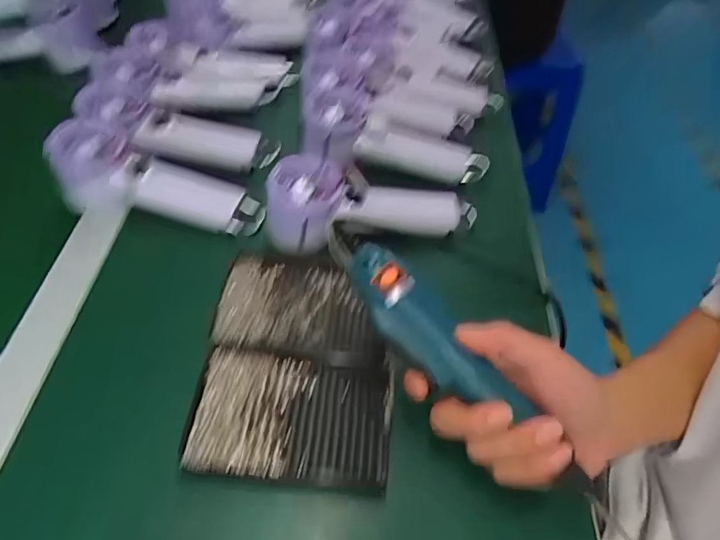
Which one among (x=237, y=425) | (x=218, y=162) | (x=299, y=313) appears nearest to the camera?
(x=237, y=425)

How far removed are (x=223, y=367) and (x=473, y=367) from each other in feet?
0.591

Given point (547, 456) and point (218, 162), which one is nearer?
point (547, 456)

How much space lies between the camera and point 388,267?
0.327 metres

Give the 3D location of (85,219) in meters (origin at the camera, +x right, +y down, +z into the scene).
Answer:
(-0.253, -0.047, 0.449)

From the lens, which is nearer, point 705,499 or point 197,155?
point 705,499

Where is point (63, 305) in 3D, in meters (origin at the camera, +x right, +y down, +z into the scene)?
(-0.280, 0.033, 0.460)

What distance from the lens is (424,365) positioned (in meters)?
0.315

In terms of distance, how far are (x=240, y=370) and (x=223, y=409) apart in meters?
0.031

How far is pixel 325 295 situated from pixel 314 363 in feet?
0.215

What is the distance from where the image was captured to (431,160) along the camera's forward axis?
1.740ft

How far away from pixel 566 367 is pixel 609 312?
129.3 cm

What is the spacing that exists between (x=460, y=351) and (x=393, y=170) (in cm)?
26.7

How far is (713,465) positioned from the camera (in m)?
0.336

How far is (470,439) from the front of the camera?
0.992ft

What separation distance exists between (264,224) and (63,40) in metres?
0.477

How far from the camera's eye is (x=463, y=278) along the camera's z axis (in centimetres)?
44.2

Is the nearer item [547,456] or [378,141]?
[547,456]

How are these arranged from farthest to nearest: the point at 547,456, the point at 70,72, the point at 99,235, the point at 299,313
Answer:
the point at 70,72 → the point at 99,235 → the point at 299,313 → the point at 547,456

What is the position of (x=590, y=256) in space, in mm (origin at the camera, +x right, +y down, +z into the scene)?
(632, -36, 1339)

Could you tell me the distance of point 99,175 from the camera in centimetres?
43.3

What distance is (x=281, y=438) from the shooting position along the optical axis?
0.335 metres

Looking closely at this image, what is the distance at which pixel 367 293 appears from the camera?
1.057ft
